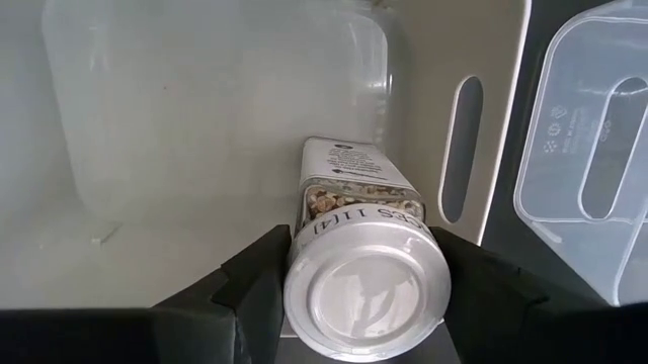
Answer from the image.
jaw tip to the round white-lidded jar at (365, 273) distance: 0.03 m
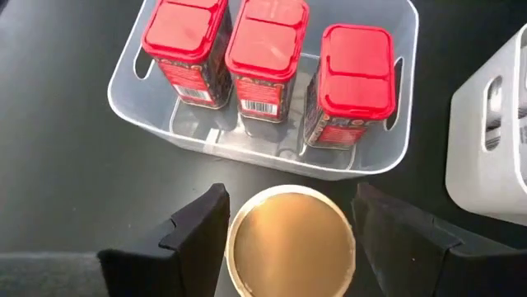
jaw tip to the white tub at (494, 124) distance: 0.18 m
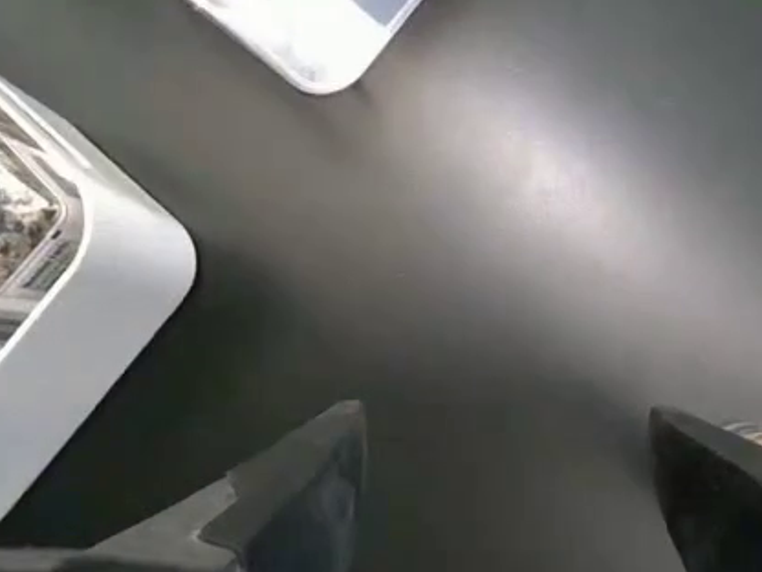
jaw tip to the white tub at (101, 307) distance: 0.17 m
